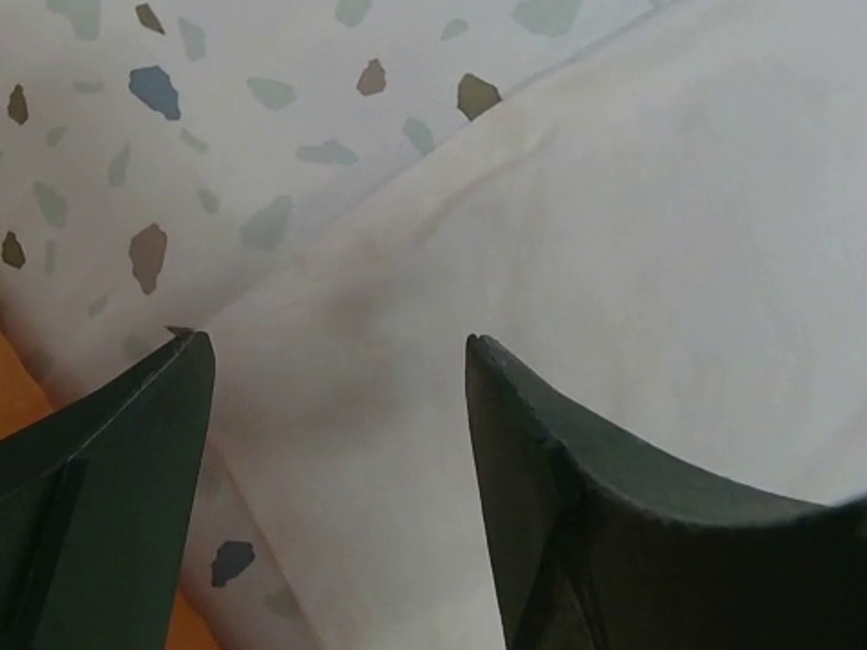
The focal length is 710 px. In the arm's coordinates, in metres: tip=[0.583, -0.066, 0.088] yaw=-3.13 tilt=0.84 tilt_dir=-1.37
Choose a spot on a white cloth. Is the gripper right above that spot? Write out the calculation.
White cloth: pixel (695, 223)
Spot straight below the gripper: (392, 304)
Gap right in the image ≈ 0.087 m
Gap up in the image ≈ 0.026 m
Image right, in the arm's axes = (cos(yaw), sin(yaw)) = (cos(-3.13), sin(-3.13)) = (-1.000, -0.012)
Image up, in the arm's axes = (-sin(yaw), cos(yaw)) = (0.012, -1.000)
Move = gap right × image right + gap up × image up = 0.087 × (-1.000, -0.012) + 0.026 × (0.012, -1.000) = (-0.087, -0.027) m
New position = tip + move = (0.583, -0.066) + (-0.087, -0.027) = (0.496, -0.093) m
Distance to move = √((-0.087)² + (-0.027)²) = 0.091 m
Lined up (within 0.02 m)? 0.091 ≥ 0.02, so no
